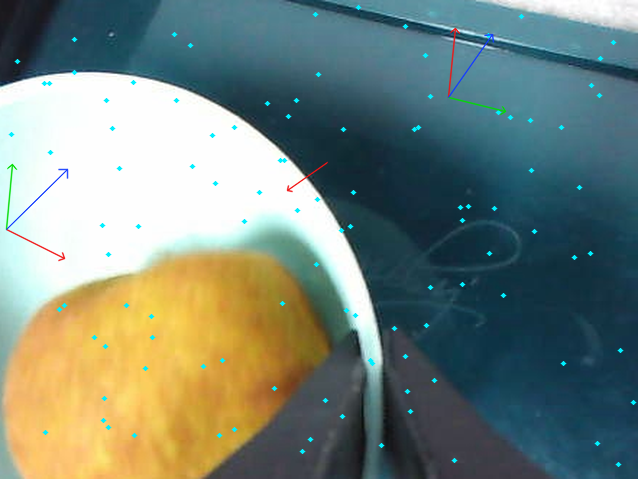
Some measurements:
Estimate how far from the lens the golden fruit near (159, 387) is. I'd estimate 12.3 cm.
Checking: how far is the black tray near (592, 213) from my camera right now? 15.5 cm, roughly.
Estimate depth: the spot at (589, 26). Its depth is about 15.9 cm.
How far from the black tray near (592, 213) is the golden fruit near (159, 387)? 10.6 cm or so.
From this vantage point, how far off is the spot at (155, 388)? The camera is 12.3 cm from the spot at (155, 388).
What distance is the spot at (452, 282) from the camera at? That's 16.3 cm.
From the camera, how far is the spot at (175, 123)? 12.5 cm, roughly.
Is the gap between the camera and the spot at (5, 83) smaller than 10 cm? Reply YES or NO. NO
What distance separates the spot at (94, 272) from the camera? About 16.5 cm.
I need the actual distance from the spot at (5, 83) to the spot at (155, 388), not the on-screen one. I get 13.4 cm.
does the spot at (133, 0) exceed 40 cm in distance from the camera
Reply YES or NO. NO
